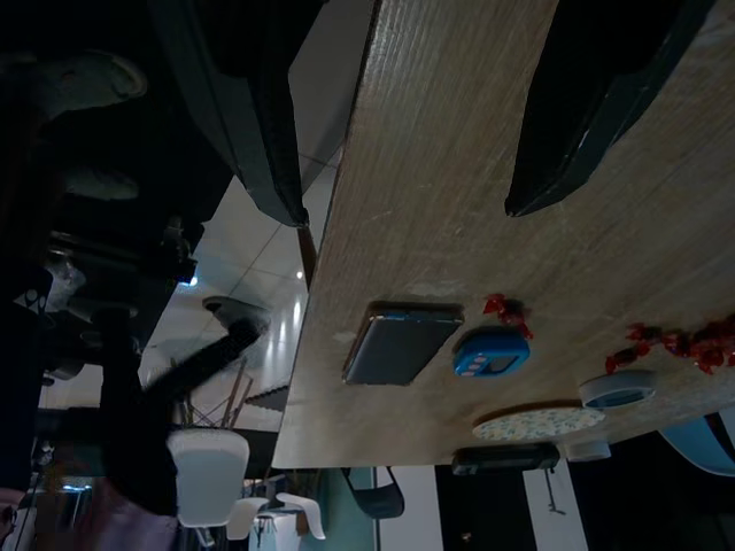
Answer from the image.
does the point at x=368, y=397 exceed 100 cm in distance from the camera
Answer: nope
does the point at x=659, y=294 exceed 19 cm in distance from the camera
Answer: yep
does the point at x=404, y=44 exceed 40 cm in distance from the camera
Answer: nope
does the point at x=602, y=180 exceed 35 cm in distance from the camera
Answer: nope
does the point at x=612, y=176 exceed 18 cm in distance from the camera
Answer: yep
does the point at x=447, y=133 exceed 12 cm in distance from the camera
Answer: yep
What depth does the camera see the point at x=473, y=130 at?
Answer: 19.6 cm
The point at x=368, y=397 is how far from the point at x=612, y=176?
Answer: 40.4 cm
